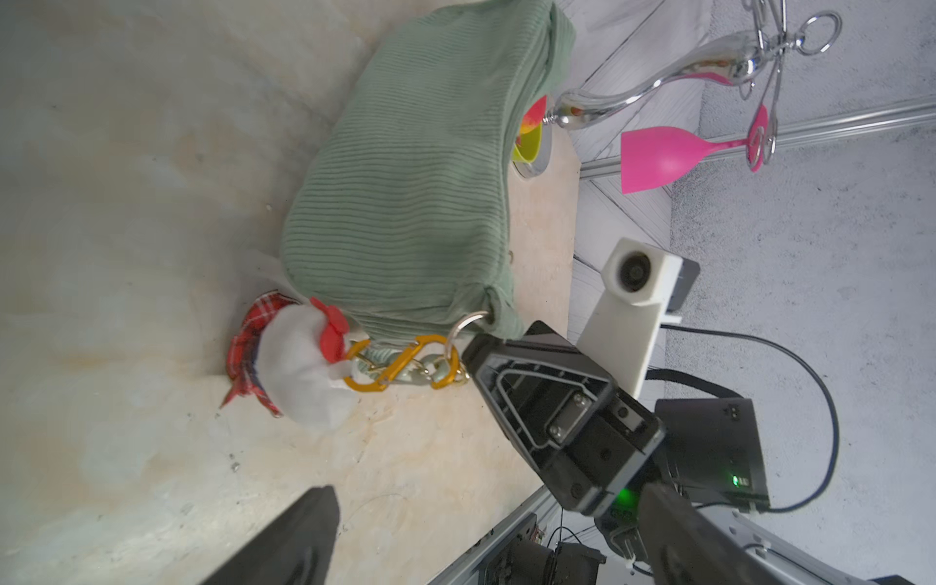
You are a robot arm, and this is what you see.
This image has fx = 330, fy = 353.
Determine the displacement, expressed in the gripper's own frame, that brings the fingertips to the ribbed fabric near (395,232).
left 0.042m; up 0.046m; forward 0.102m
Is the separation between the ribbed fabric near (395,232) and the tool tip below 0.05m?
nope
